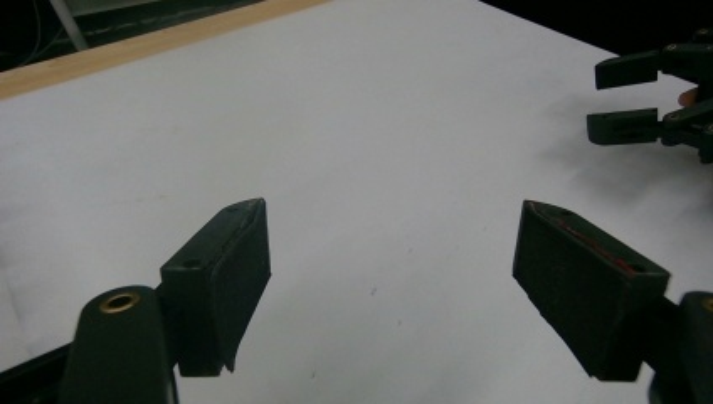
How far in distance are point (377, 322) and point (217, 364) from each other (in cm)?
13.2

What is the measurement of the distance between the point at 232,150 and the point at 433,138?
15.4 centimetres

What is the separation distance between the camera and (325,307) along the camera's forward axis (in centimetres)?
19.7

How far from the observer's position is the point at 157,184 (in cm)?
24.6

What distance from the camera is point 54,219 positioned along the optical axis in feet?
0.73

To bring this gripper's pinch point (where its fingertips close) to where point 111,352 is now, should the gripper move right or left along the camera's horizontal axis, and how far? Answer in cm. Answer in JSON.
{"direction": "left", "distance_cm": 4.6}

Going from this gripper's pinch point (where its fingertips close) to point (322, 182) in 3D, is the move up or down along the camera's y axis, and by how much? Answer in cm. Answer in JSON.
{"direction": "up", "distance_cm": 2.1}

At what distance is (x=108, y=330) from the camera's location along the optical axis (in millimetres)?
57

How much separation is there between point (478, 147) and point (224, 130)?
200 millimetres

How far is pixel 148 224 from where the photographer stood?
0.23 meters

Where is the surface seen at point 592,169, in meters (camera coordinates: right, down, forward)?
(0.180, -0.025, 0.277)

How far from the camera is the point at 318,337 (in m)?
0.19

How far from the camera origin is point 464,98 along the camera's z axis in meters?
0.33

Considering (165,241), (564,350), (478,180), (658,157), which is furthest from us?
(658,157)

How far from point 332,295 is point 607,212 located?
19.7 centimetres

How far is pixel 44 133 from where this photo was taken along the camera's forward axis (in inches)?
10.75

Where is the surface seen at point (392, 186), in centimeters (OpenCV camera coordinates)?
(2.5, -1.1, 25.5)

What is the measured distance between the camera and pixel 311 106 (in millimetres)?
310

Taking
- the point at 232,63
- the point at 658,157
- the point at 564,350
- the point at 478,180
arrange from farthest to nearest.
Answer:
1. the point at 232,63
2. the point at 658,157
3. the point at 478,180
4. the point at 564,350

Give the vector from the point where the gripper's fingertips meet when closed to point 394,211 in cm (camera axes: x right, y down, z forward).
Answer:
(1.5, -0.2, 12.8)

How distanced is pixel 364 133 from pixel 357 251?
4.32 inches

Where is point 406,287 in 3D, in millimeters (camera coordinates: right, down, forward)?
(28, 48, 207)

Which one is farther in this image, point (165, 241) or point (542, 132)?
point (542, 132)

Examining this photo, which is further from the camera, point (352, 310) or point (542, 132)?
point (542, 132)

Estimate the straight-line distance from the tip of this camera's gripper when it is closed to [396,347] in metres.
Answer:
0.10

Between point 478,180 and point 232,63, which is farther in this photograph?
point 232,63

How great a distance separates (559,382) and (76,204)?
11.69 inches
